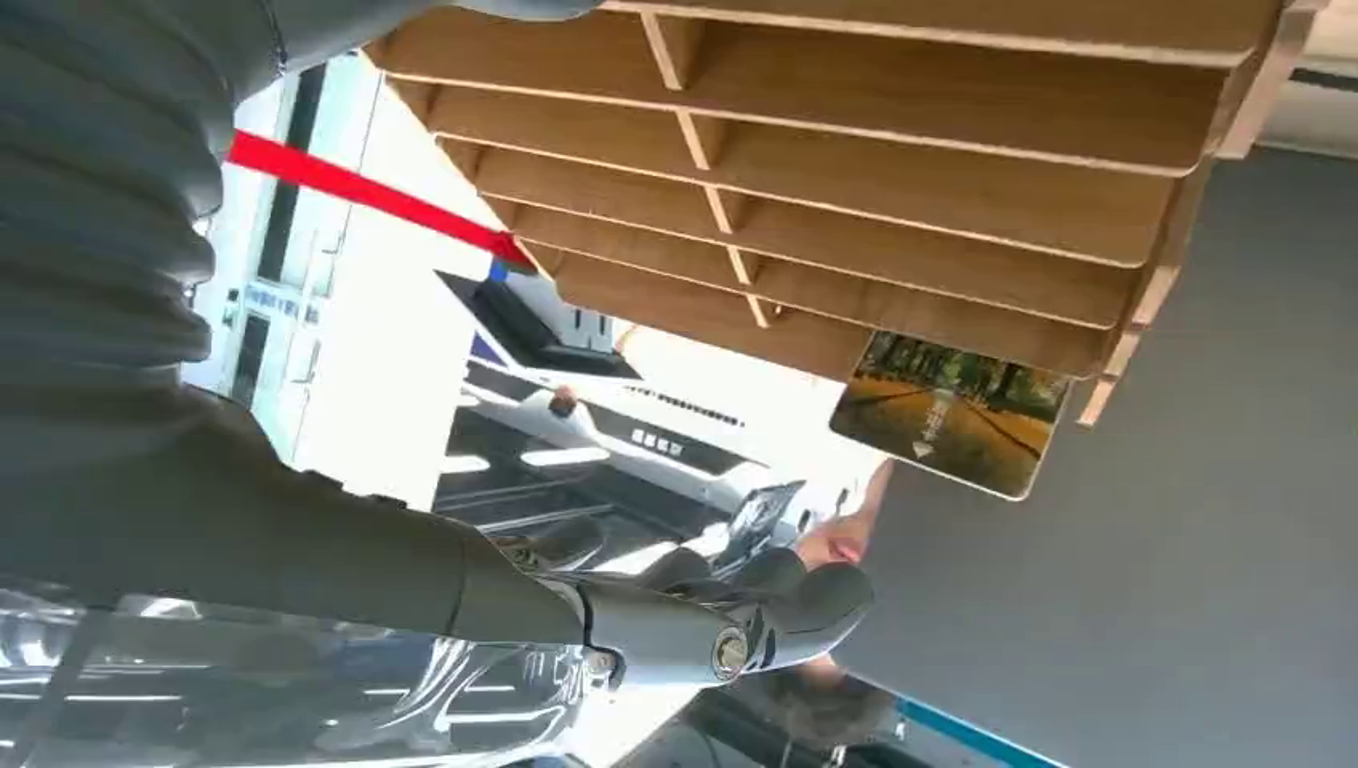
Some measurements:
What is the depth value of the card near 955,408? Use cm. 19.2
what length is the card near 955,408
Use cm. 5.4
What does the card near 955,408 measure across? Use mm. 36
